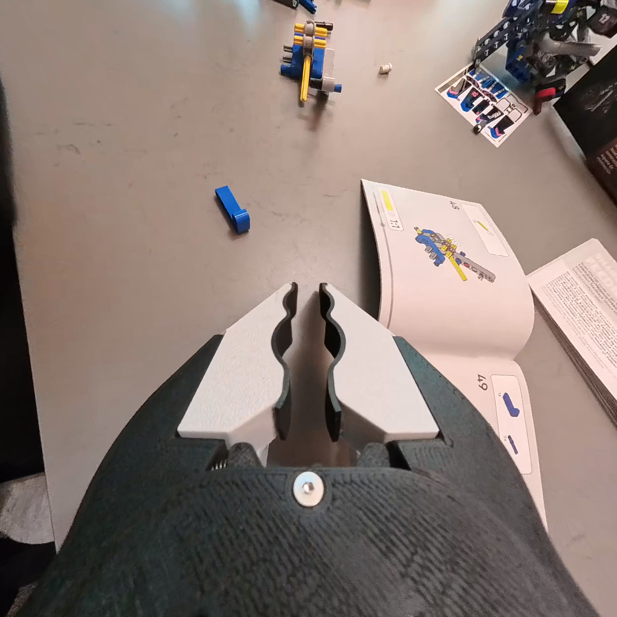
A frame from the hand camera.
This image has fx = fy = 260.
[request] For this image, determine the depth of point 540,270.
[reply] 203 mm
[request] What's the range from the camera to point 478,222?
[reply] 193 mm
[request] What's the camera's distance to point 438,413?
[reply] 68 mm
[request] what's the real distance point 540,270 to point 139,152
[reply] 296 mm
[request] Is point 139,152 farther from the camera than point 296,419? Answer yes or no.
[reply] Yes
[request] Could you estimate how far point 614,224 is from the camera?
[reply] 241 mm
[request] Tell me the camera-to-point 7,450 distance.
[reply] 116 mm
